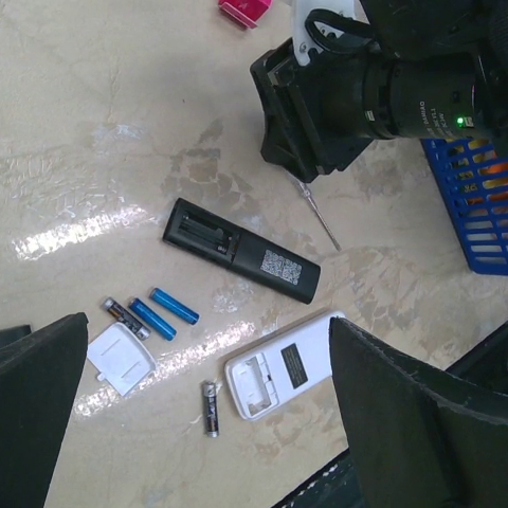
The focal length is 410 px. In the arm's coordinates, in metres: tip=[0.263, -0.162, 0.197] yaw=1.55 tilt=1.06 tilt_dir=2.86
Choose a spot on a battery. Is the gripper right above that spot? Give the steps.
Battery: at (110, 306)
Spot straight below the gripper: (113, 323)
Gap right in the picture ≈ -0.003 m
Gap up in the picture ≈ 0.013 m
Picture right, in the arm's axes = (cos(yaw), sin(yaw)) = (cos(1.55), sin(1.55)) = (0.021, 1.000)
Picture up, in the arm's axes = (-sin(yaw), cos(yaw)) = (-1.000, 0.021)
Move = gap right × picture right + gap up × picture up = -0.003 × (0.021, 1.000) + 0.013 × (-1.000, 0.021) = (-0.013, -0.003) m
Goal = tip + move = (0.263, -0.162) + (-0.013, -0.003) = (0.250, -0.165) m
Length of the move = √((-0.013)² + (-0.003)²) = 0.013 m
Lined up (within 0.02 m)? 0.013 < 0.02, so yes
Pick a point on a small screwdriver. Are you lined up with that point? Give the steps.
Small screwdriver: at (305, 193)
Spot straight below the gripper: (113, 323)
Gap right in the picture ≈ 0.181 m
Gap up in the picture ≈ 0.127 m
Picture right, in the arm's axes = (cos(yaw), sin(yaw)) = (cos(1.55), sin(1.55)) = (0.021, 1.000)
Picture up, in the arm's axes = (-sin(yaw), cos(yaw)) = (-1.000, 0.021)
Move = gap right × picture right + gap up × picture up = 0.181 × (0.021, 1.000) + 0.127 × (-1.000, 0.021) = (-0.123, 0.184) m
Goal = tip + move = (0.263, -0.162) + (-0.123, 0.184) = (0.140, 0.022) m
Length of the move = √((-0.123)² + 0.184²) = 0.221 m
Lined up (within 0.02 m)? 0.221 ≥ 0.02, so no
